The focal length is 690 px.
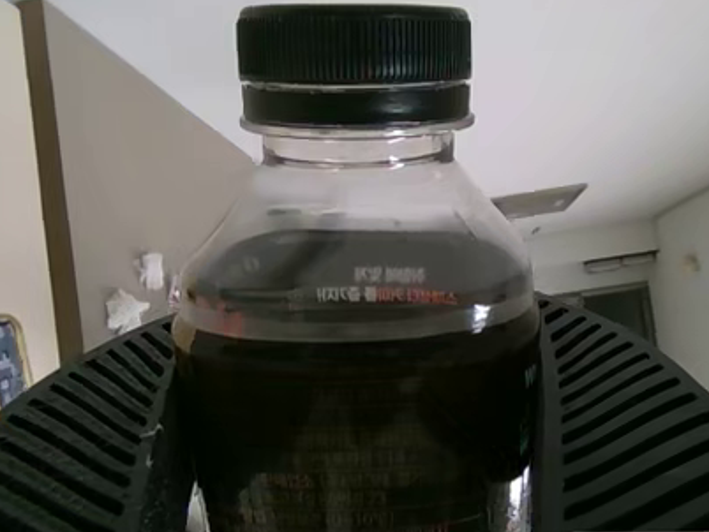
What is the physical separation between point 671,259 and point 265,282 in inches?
114.67

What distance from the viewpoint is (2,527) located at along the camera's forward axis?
82mm

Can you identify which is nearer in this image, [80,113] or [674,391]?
[674,391]

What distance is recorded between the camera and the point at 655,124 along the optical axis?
4.964ft

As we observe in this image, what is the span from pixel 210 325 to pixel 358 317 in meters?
0.023

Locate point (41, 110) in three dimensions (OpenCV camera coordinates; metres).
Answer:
(-0.337, -0.168, 0.785)

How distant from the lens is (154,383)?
0.108 metres

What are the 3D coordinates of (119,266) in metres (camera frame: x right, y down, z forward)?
(-0.284, 0.002, 0.867)

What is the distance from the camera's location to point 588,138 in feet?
5.023

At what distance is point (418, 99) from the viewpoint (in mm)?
102

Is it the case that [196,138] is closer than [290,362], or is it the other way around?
[290,362]

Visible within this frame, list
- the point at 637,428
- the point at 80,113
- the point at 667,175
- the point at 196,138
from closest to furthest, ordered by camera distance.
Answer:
the point at 637,428 → the point at 80,113 → the point at 196,138 → the point at 667,175

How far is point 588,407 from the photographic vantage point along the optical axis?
9.4 centimetres

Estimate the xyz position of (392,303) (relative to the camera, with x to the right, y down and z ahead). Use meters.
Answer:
(0.005, 0.005, 0.096)

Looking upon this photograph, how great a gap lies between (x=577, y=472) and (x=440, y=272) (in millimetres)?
34

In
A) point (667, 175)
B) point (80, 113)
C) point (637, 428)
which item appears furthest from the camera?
point (667, 175)

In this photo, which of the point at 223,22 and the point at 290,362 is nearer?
the point at 290,362

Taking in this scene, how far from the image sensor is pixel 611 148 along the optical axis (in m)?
1.630

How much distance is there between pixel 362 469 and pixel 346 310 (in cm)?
2.3

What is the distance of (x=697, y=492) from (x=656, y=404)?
16mm

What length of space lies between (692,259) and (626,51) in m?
1.655

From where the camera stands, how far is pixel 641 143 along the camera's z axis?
5.379ft

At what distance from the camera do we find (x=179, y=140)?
1.075 metres
